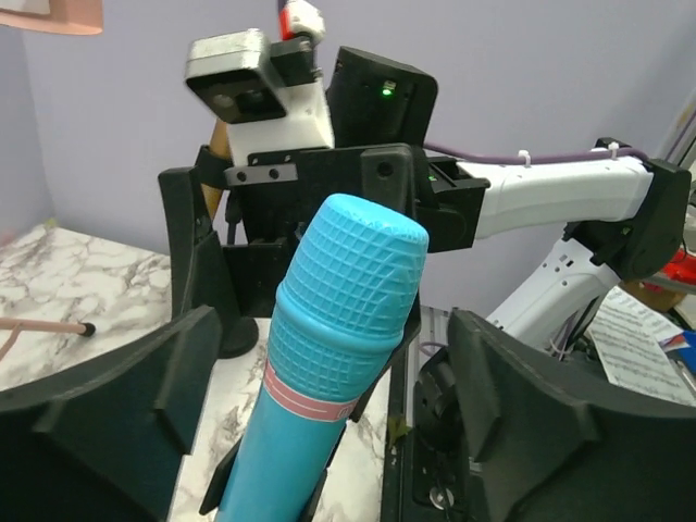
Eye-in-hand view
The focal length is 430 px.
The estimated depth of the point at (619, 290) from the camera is 106.0cm.
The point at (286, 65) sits 20.7cm from the camera.
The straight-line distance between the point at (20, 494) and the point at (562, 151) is 74.4cm.
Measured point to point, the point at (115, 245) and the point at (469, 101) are 69.2cm apart.
